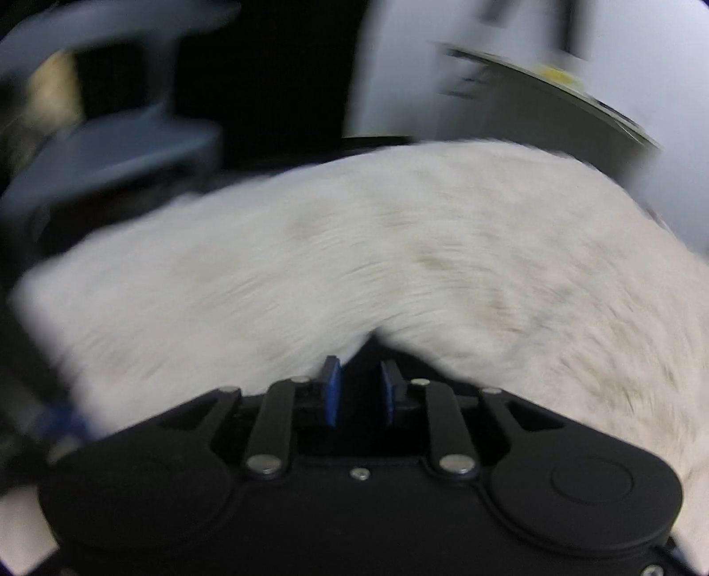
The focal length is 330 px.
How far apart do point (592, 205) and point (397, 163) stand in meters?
0.349

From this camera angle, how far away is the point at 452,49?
1.050 m

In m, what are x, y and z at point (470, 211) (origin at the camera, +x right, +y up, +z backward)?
(0.106, 0.078, -0.294)

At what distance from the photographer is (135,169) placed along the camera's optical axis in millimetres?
371

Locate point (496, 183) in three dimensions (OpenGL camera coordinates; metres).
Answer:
(0.164, 0.131, -0.351)

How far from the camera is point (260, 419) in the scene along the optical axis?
0.226ft

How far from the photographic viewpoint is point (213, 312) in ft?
0.559

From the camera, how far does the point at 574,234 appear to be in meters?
0.317

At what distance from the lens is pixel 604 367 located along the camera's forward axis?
18.8 cm

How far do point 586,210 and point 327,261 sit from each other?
414 mm

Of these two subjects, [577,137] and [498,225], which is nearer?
[498,225]

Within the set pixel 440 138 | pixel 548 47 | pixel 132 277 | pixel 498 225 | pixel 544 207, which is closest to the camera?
pixel 132 277

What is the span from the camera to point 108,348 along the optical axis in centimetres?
13.8

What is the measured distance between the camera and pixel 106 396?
122 mm

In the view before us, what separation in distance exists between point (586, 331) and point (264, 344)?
232mm

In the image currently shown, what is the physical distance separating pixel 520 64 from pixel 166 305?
172.0 cm

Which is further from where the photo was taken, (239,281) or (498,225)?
(498,225)

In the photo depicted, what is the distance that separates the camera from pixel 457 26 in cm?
126.4

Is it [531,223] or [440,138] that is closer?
[531,223]

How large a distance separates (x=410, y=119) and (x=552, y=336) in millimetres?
1912

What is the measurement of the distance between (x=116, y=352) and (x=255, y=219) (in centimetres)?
13.8

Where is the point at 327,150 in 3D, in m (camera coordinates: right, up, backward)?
(-0.158, 0.698, -1.490)

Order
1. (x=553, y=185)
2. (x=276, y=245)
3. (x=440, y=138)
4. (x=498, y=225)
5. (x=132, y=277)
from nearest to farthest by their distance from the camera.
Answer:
(x=132, y=277) < (x=276, y=245) < (x=498, y=225) < (x=553, y=185) < (x=440, y=138)
